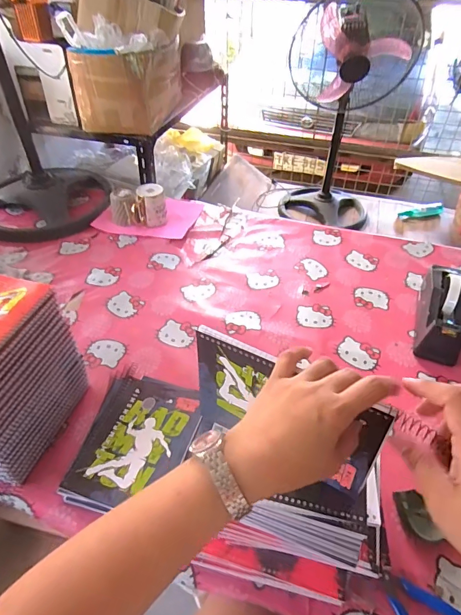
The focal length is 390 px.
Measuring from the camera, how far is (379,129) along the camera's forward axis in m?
2.50

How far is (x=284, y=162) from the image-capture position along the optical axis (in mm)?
2735

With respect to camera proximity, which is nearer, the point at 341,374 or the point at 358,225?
the point at 341,374

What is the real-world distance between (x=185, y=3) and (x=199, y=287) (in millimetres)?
1259

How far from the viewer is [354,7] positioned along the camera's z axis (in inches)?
49.68

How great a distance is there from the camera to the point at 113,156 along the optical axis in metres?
1.70

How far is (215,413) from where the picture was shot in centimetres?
45.2

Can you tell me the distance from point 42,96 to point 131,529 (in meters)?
1.40

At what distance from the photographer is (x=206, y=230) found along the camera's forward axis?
42.80 inches

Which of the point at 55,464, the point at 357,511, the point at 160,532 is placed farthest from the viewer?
the point at 55,464

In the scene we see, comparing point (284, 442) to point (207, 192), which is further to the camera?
point (207, 192)

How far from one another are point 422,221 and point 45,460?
5.829 feet

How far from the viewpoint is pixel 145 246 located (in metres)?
1.03

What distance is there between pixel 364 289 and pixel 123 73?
0.86 meters

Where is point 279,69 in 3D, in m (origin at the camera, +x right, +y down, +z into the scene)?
(0.221, -1.066, 1.734)

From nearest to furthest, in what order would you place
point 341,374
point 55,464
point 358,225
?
point 341,374, point 55,464, point 358,225

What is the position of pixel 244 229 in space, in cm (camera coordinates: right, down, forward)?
(3.9, -22.0, 109.6)

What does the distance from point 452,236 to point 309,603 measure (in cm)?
169.3

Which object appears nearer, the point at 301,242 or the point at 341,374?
the point at 341,374

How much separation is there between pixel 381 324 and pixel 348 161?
1.34 meters

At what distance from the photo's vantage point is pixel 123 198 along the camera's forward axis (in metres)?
1.08

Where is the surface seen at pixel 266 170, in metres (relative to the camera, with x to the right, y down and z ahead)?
(0.260, -0.979, 2.775)

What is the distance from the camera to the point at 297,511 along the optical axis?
1.363 feet
